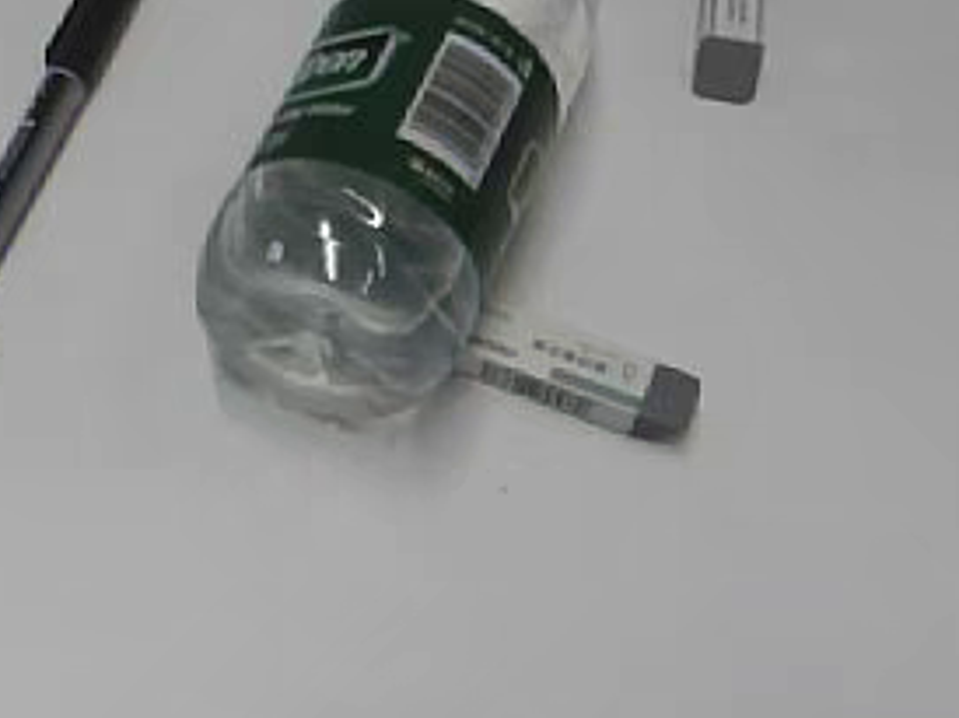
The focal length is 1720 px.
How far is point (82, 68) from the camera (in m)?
0.421
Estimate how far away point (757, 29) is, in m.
0.429
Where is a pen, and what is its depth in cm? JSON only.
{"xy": [78, 54], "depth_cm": 42.1}
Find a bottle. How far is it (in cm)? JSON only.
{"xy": [358, 243], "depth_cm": 34.6}
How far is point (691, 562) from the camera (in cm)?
36.9
